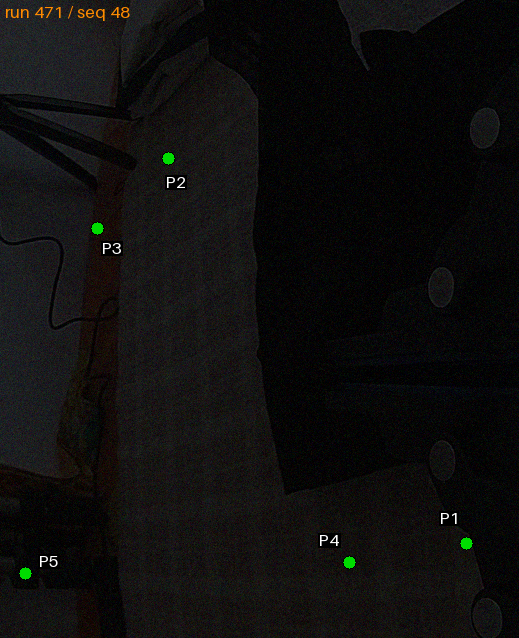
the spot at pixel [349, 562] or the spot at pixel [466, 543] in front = the spot at pixel [466, 543]
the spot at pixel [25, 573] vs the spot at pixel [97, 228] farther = the spot at pixel [97, 228]
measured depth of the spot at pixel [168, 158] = 450 millimeters
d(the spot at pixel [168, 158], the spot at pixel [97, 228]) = 139 millimeters
